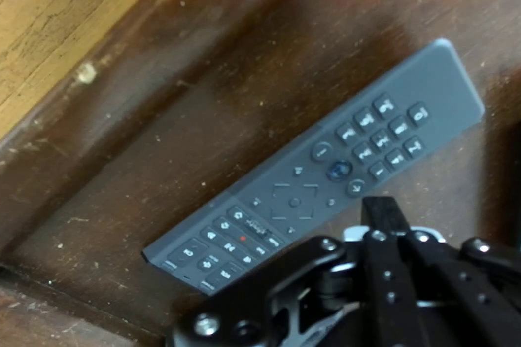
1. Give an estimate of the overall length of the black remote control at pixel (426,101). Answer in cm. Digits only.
16.7
